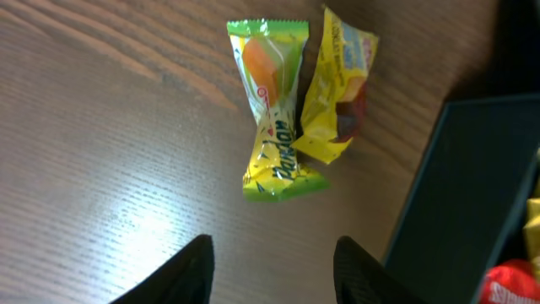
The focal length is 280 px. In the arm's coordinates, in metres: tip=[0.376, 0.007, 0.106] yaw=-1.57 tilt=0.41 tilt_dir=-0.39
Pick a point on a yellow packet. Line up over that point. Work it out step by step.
Yellow packet: pixel (334, 105)
Spot straight below the gripper: (249, 193)
Gap right in the image ≈ 0.057 m
Gap up in the image ≈ 0.058 m
Image right, in the arm's axes = (cos(yaw), sin(yaw)) = (cos(-1.57), sin(-1.57)) = (0.001, -1.000)
Image up, in the arm's axes = (-sin(yaw), cos(yaw)) = (1.000, 0.001)
Move = gap right * image right + gap up * image up = 0.057 * (0.001, -1.000) + 0.058 * (1.000, 0.001) = (0.058, -0.057) m
Goal = tip + move = (0.376, 0.007) + (0.058, -0.057) = (0.434, -0.050) m
Distance to move = sqrt(0.058^2 + (-0.057)^2) = 0.081 m
Lined up to begin with (within 0.02 m)? 0.081 >= 0.02, so no
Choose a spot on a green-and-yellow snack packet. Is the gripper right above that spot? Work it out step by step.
Green-and-yellow snack packet: pixel (267, 40)
Spot straight below the gripper: (249, 193)
Gap right in the image ≈ 0.013 m
Gap up in the image ≈ 0.102 m
Image right, in the arm's axes = (cos(yaw), sin(yaw)) = (cos(-1.57), sin(-1.57)) = (0.001, -1.000)
Image up, in the arm's axes = (-sin(yaw), cos(yaw)) = (1.000, 0.001)
Move = gap right * image right + gap up * image up = 0.013 * (0.001, -1.000) + 0.102 * (1.000, 0.001) = (0.102, -0.013) m
Goal = tip + move = (0.376, 0.007) + (0.102, -0.013) = (0.478, -0.006) m
Distance to move = sqrt(0.102^2 + (-0.013)^2) = 0.103 m
Lined up (within 0.02 m)? 0.103 >= 0.02, so no
